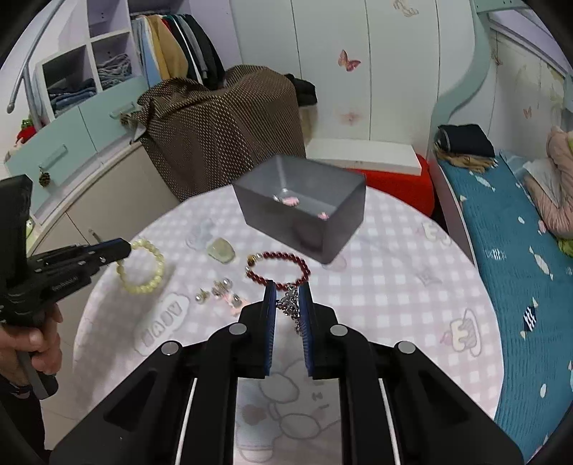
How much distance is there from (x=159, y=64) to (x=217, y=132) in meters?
0.59

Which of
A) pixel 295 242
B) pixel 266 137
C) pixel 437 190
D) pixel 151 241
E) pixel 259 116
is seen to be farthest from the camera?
pixel 437 190

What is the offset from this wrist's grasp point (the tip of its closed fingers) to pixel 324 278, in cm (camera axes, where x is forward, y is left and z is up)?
(10.2, -4.0, -1.2)

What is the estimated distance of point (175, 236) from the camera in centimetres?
32.1

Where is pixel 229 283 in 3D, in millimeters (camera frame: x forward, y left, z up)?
(243, 65, -58)

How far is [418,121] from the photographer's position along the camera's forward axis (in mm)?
989

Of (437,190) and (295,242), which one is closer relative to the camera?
(295,242)

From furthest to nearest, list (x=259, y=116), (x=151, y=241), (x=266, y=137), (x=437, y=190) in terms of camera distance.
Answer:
(x=437, y=190) > (x=266, y=137) > (x=259, y=116) > (x=151, y=241)

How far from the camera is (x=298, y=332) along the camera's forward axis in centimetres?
19.3

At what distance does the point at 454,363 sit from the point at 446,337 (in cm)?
3.0

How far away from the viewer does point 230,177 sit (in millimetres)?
695

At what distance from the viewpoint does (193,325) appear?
0.688ft

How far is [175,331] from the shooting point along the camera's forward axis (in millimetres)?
205

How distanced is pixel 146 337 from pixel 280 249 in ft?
0.66

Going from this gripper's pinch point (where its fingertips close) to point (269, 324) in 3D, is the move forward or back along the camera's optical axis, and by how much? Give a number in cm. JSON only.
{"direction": "back", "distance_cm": 4.7}

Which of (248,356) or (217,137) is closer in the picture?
(248,356)

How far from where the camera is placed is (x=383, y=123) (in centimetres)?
108.6

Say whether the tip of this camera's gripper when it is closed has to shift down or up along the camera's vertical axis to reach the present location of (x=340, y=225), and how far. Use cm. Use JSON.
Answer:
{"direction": "up", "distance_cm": 4.4}

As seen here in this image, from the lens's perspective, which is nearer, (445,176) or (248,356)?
(248,356)

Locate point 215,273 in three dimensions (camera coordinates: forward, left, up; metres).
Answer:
(0.258, 0.086, -0.049)

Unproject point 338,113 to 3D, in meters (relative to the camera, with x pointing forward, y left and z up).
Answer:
(1.138, -0.307, 0.703)

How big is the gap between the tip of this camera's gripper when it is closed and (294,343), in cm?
8.6

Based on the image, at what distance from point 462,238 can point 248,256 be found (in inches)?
30.37

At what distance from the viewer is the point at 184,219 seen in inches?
13.76

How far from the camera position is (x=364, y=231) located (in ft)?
0.88

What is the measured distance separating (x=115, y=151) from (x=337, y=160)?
3.438ft

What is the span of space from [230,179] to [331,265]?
1.821ft
